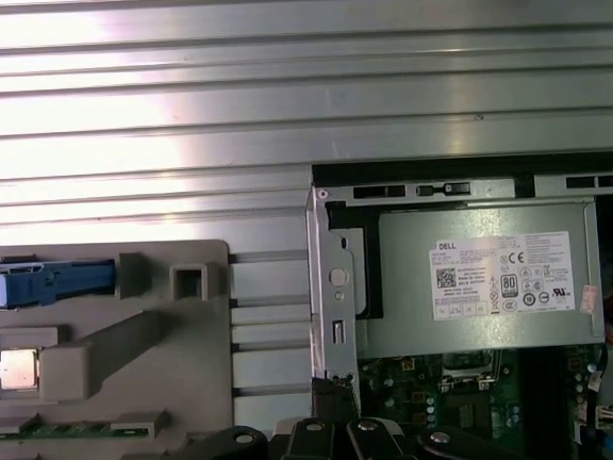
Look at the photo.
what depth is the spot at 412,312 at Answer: Estimated at 0.220 meters.
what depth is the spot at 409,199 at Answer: Estimated at 0.213 meters.
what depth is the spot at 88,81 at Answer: Estimated at 0.380 meters.
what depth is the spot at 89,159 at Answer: Estimated at 0.378 meters.
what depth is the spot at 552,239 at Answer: Estimated at 0.223 meters.
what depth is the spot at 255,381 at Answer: Estimated at 0.373 meters.
